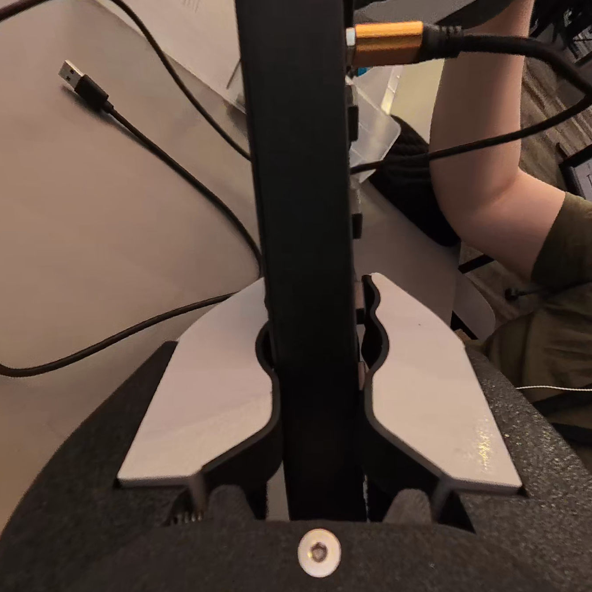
(1) What's the camera depth reading for the orange USB plug at 385,43? A rough figure will do. Tell me briefly.
Solution: 9 cm.
(2) Is the black USB plug at 83,86 nearer than 10 cm to the camera or not?
Solution: nope
(3) Where along the depth axis is the long black USB hub at 294,109, counting from the camera? A rough figure will do. Tell me briefly.
Solution: About 7 cm.
